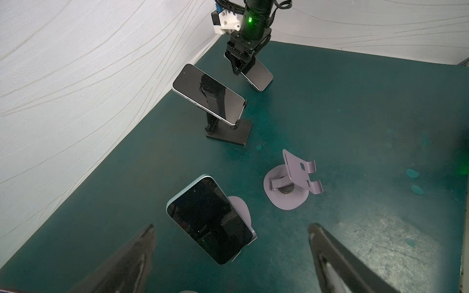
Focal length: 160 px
Suppose a cable pulls the propped phone at <201, 209> and the silver phone at <194, 84> toward the lens at the same speed. Does the propped phone at <201, 209> arrive first?
=> yes
Flicking between left and right images of a stereo camera here, which would appear to jump less: the silver phone at <194, 84> or the propped phone at <201, 209>?
=> the silver phone
